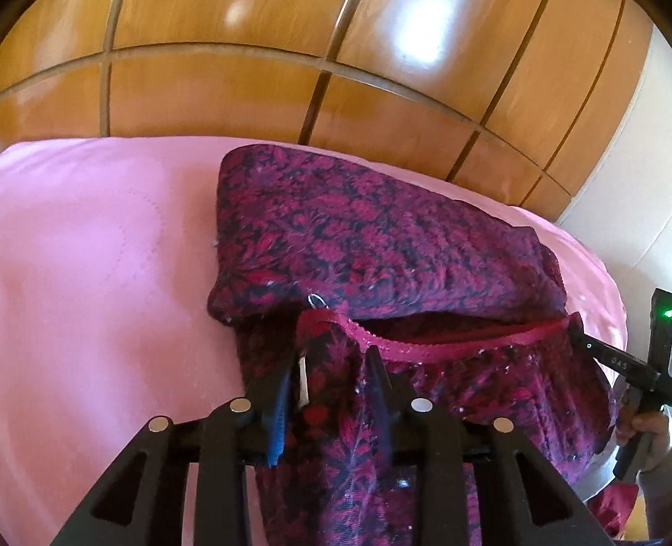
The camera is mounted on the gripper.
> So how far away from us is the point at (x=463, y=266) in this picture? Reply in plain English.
In camera coordinates, the point at (x=463, y=266) has a depth of 18.5 centimetres.
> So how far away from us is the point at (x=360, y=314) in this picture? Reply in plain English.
In camera coordinates, the point at (x=360, y=314) has a depth of 14.9 centimetres.
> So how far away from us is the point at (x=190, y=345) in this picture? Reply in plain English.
In camera coordinates, the point at (x=190, y=345) has a depth of 13.9 centimetres.
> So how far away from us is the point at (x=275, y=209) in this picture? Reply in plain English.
In camera coordinates, the point at (x=275, y=209) has a depth of 16.2 centimetres.
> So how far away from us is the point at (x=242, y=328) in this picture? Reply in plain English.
In camera coordinates, the point at (x=242, y=328) has a depth of 14.4 centimetres.
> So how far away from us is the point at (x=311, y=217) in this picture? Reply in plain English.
In camera coordinates, the point at (x=311, y=217) has a depth of 16.8 centimetres.
